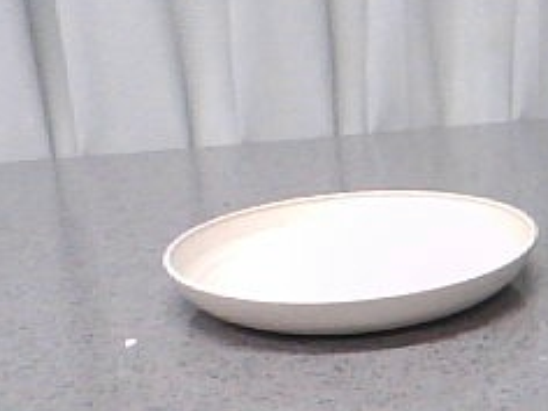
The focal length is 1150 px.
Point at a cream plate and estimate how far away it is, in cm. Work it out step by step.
Position in the image: (342, 263)
Edges: (163, 262), (523, 262)
Span in pixels = 523 - 163 = 360 px
Actual span: about 18.3 cm
Distance = focal length * actual span / span in pixels = 1150 * 18.3 / 360 = 58.5 cm
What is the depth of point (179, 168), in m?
0.944
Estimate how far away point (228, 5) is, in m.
0.977
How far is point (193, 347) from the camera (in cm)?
54.8
